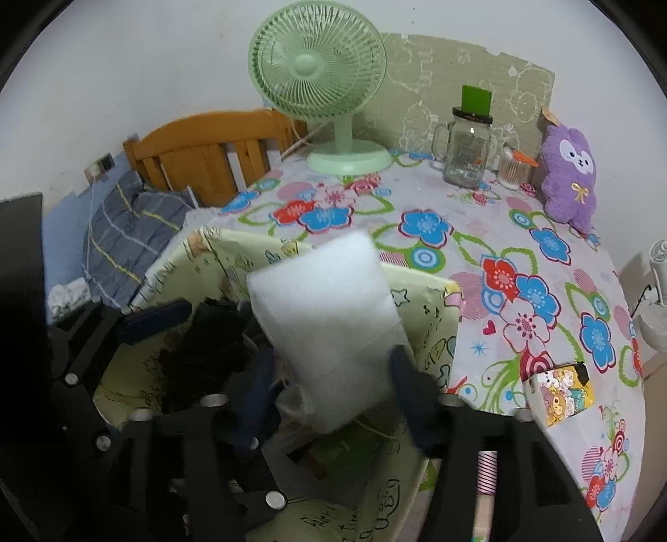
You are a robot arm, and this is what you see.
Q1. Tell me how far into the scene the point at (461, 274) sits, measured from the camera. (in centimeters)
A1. 26.5 cm.

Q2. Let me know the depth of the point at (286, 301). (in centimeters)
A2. 11.9 cm.

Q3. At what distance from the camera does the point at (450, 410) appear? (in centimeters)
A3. 7.0 cm.

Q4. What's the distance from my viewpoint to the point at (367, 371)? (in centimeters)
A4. 12.8 cm.

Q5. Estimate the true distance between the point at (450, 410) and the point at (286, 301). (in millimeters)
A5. 84 mm.

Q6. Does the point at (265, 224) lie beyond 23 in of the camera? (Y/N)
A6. N.

